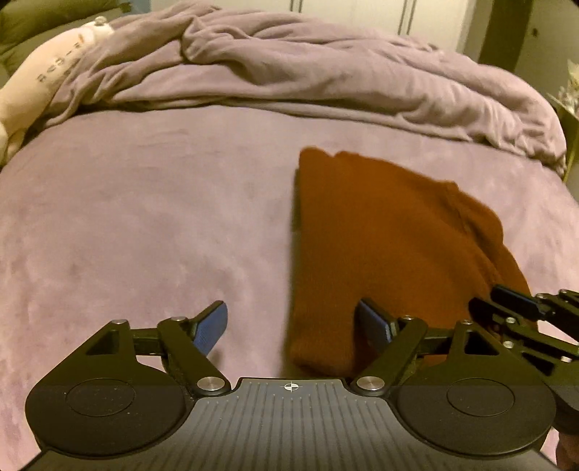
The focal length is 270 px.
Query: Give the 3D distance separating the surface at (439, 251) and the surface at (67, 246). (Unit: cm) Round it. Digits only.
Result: 37
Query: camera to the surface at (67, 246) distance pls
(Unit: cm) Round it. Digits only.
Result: 23
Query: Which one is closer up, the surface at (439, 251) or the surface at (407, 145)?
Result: surface at (439, 251)
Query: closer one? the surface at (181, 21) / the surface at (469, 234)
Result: surface at (469, 234)
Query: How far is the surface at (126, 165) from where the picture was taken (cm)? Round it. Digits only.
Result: 34
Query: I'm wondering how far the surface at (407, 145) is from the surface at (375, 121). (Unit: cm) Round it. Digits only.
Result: 8
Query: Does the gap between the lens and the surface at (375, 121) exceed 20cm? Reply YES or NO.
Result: YES
